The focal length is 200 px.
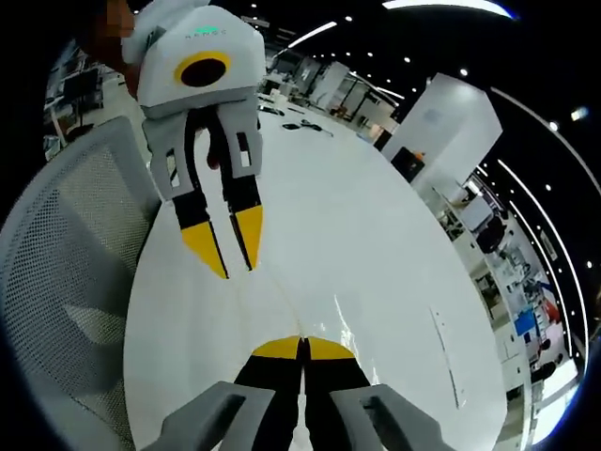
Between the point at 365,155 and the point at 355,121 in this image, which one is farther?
the point at 355,121

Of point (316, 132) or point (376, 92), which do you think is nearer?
point (316, 132)

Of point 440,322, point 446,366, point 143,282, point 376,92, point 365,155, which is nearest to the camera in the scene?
point 143,282

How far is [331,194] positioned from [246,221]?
16.39 inches

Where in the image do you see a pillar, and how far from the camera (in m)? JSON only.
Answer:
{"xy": [441, 122], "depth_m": 1.778}

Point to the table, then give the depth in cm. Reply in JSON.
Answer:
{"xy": [375, 244], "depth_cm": 46.8}

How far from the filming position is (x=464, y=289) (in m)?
0.625

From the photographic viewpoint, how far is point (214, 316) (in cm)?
20.8

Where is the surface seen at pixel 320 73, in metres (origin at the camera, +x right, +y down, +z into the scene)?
(0.581, -5.076, 4.358)

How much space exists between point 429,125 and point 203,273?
302.3 cm

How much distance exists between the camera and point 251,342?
8.19 inches

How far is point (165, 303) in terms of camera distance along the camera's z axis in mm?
185

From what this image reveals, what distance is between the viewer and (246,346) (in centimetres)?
20.3

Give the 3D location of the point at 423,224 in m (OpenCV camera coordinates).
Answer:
(0.565, -0.082, 0.795)

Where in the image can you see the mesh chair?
[75,244]

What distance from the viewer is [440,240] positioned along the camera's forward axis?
0.820 meters

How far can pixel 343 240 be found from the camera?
0.418 meters

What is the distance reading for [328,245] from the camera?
382mm

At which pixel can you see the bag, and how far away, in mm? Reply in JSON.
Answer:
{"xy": [283, 305], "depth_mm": 260}

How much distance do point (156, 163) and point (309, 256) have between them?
27.7 centimetres

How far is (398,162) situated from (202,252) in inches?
107.09
